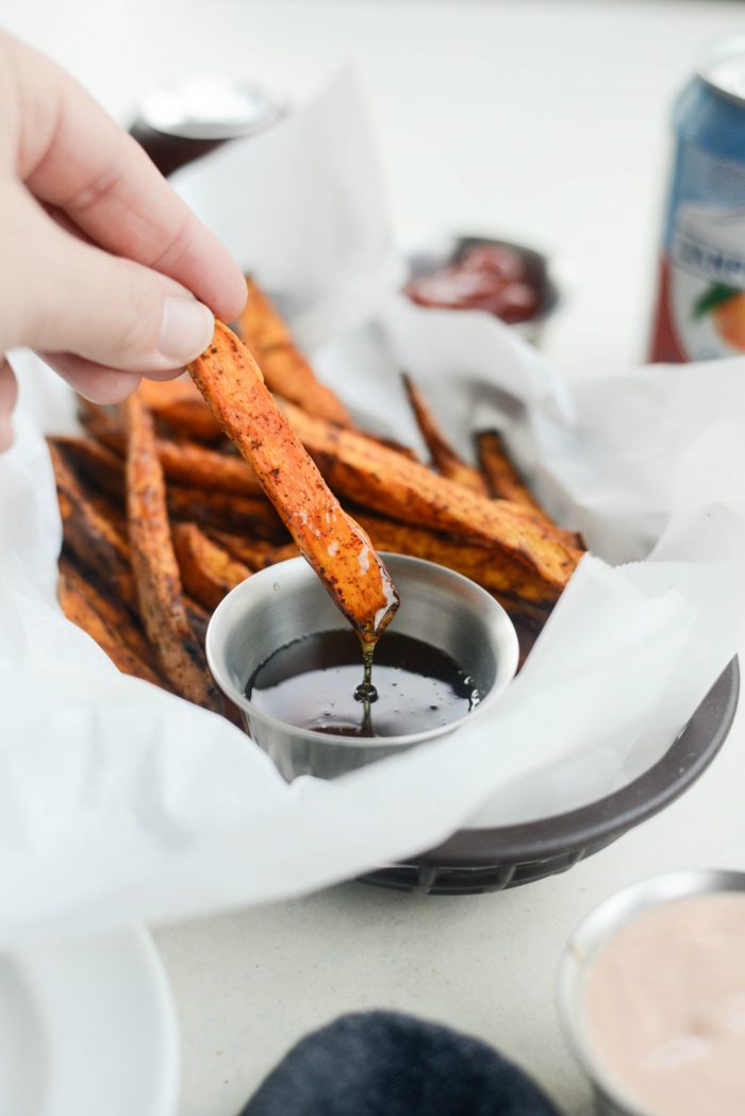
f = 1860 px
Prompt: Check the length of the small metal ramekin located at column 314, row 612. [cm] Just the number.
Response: 7.0

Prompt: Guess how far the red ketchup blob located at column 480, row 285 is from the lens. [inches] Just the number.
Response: 23.4

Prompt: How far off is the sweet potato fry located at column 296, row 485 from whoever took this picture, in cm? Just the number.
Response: 41.1

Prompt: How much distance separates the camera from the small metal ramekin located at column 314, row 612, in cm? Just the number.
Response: 44.1

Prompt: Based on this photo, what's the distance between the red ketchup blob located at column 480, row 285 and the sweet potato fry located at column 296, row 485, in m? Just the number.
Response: 0.203

